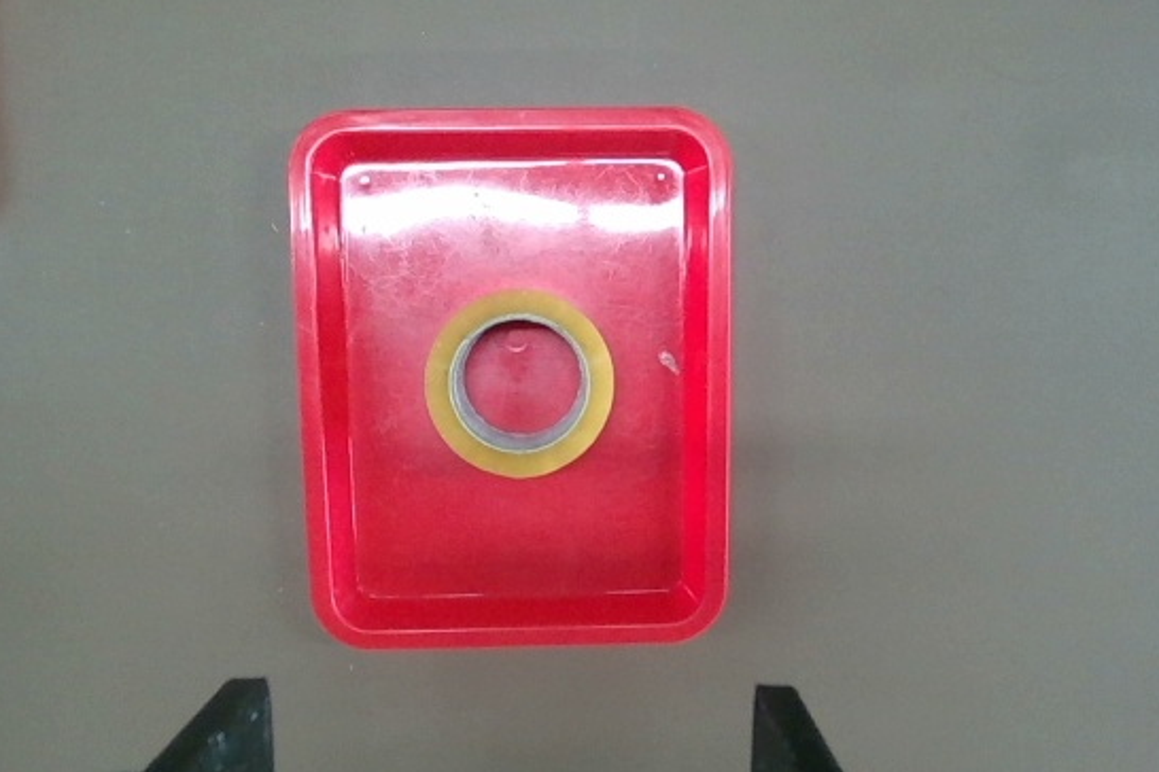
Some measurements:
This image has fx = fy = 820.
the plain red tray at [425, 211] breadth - 26.3 cm.
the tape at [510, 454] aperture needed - 11.0 cm.
